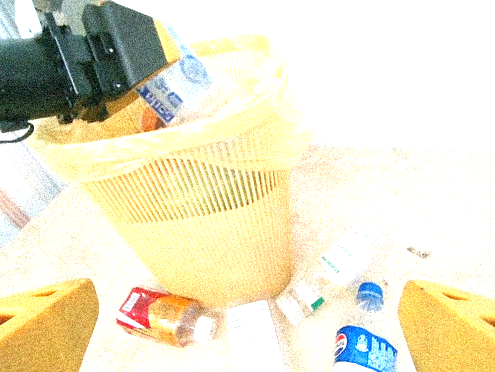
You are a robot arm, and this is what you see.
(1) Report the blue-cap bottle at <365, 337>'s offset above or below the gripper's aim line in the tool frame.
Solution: Down by 224 millimeters
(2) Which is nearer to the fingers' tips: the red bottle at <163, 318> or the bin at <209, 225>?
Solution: The bin
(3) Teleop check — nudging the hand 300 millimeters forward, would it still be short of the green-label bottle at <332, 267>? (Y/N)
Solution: N
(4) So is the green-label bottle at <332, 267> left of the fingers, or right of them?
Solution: Right
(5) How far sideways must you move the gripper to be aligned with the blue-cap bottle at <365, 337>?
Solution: Right by 128 millimeters
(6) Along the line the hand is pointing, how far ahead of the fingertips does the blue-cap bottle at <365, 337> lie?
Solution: 152 millimeters
